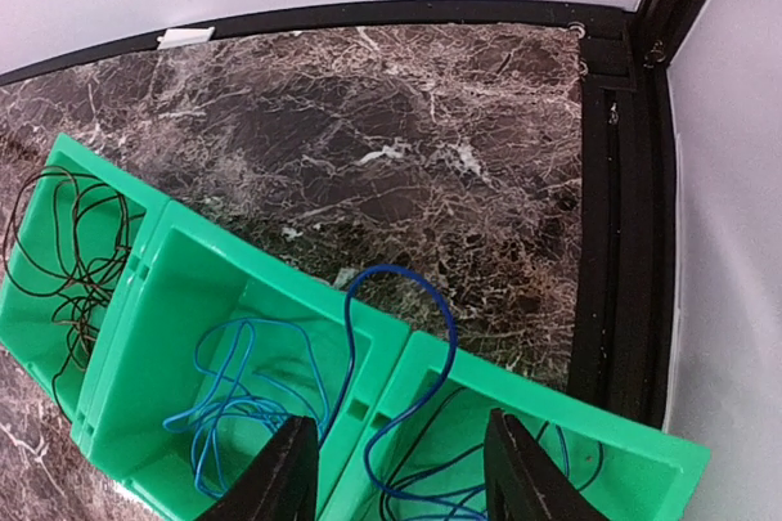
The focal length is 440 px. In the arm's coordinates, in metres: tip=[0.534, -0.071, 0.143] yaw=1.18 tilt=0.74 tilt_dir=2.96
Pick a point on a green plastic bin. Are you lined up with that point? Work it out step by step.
Green plastic bin: pixel (650, 475)
Spot straight below the gripper: (428, 404)
Error right in the picture ≈ 0.084 m
Error up in the picture ≈ -0.037 m
Picture right, in the arm's axes = (cos(yaw), sin(yaw)) = (cos(1.18), sin(1.18)) = (0.381, 0.925)
Picture up, in the arm's axes = (-sin(yaw), cos(yaw)) = (-0.925, 0.381)
Move = error right × picture right + error up × picture up = 0.084 × (0.381, 0.925) + (-0.037) × (-0.925, 0.381) = (0.066, 0.064) m
Target = tip + move = (0.534, -0.071) + (0.066, 0.064) = (0.600, -0.007) m
Length of the move = √(0.066² + 0.064²) = 0.092 m
Lined up (within 0.02 m)? 0.092 ≥ 0.02, so no
